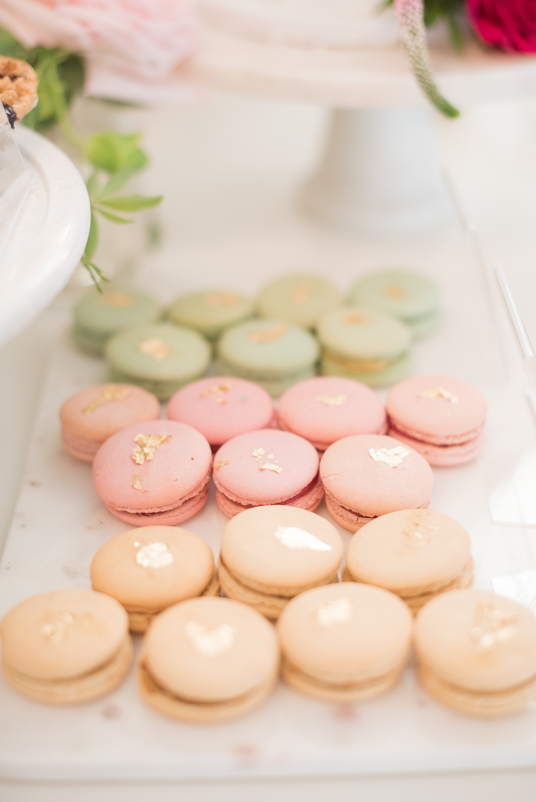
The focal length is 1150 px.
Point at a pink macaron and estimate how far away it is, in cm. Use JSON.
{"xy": [153, 473], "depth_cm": 43.7}
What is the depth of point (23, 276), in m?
0.356
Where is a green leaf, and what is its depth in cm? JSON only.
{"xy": [131, 202], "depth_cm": 47.5}
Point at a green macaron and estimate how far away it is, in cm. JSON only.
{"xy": [158, 358], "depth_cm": 51.3}
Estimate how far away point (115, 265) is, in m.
0.595
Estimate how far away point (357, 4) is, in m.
0.544
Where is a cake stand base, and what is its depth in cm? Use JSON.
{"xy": [379, 172], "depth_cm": 62.5}
